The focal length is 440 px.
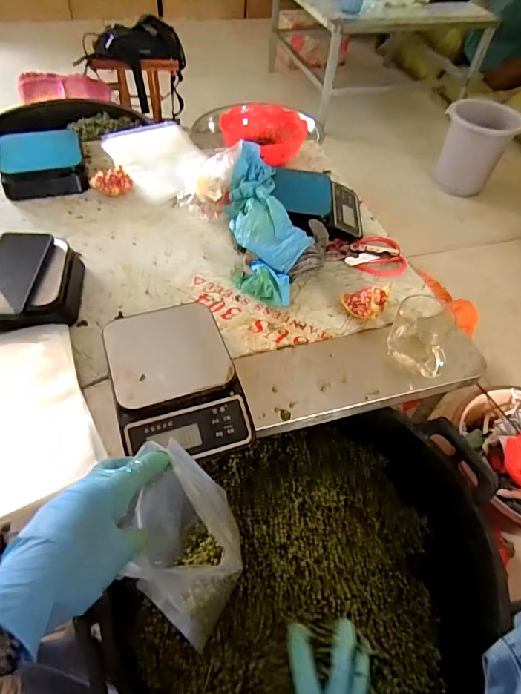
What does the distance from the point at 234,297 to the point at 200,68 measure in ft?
6.933

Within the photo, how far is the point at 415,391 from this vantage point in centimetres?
63.0

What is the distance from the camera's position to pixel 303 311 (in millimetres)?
690

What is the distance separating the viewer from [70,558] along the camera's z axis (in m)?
0.281

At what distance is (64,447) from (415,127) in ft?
7.489

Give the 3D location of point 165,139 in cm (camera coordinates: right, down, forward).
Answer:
(-20.7, -45.3, 95.6)

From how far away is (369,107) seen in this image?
2.266m

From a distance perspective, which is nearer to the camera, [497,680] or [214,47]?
[497,680]

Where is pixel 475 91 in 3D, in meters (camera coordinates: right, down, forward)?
(0.968, -1.152, 1.973)

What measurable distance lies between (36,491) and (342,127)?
7.899ft

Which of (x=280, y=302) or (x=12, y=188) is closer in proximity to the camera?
(x=280, y=302)

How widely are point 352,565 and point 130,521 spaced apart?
1.018 feet

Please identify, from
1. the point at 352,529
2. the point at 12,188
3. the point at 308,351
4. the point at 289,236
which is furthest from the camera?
the point at 12,188

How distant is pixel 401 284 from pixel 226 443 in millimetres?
421

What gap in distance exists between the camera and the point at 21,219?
79.5 centimetres

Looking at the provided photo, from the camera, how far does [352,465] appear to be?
0.656 m

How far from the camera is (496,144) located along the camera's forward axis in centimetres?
153.9

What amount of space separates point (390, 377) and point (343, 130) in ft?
6.972

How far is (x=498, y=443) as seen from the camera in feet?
3.113

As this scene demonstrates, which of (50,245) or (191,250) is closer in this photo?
(50,245)

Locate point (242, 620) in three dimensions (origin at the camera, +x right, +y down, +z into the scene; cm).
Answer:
(-2.0, 30.2, 48.3)

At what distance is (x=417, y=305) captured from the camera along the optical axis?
0.696 m

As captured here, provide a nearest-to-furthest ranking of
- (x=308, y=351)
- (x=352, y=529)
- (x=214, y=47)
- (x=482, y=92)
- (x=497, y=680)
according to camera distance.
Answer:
(x=497, y=680)
(x=352, y=529)
(x=308, y=351)
(x=482, y=92)
(x=214, y=47)
